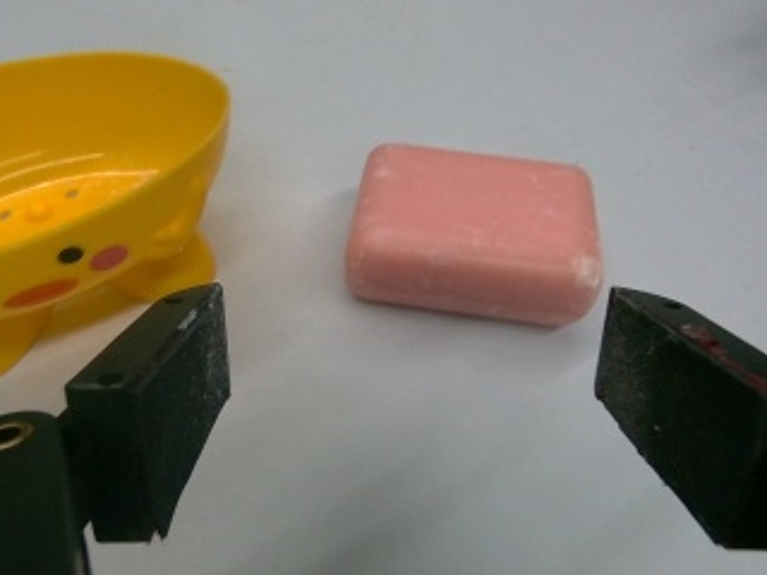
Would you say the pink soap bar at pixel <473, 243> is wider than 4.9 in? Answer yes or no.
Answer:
No
